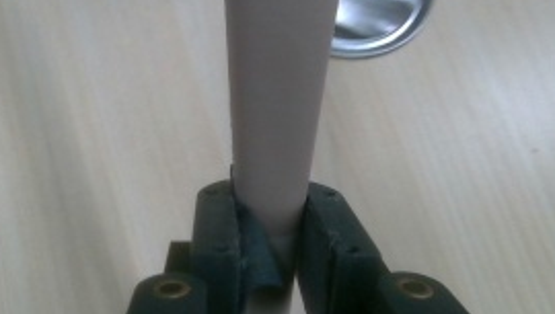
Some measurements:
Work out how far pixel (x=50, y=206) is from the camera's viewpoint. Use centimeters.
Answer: The camera is 18.8cm from pixel (x=50, y=206).
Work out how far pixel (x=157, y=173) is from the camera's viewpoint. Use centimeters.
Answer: The camera is 21.0cm from pixel (x=157, y=173).
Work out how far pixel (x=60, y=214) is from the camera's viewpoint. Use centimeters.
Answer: The camera is 18.8cm from pixel (x=60, y=214).
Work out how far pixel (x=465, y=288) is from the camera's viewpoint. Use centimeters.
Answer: The camera is 25.4cm from pixel (x=465, y=288).
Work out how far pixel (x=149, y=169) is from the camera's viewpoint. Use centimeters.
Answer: The camera is 20.9cm from pixel (x=149, y=169).
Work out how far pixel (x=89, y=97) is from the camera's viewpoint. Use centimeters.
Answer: The camera is 20.9cm from pixel (x=89, y=97).
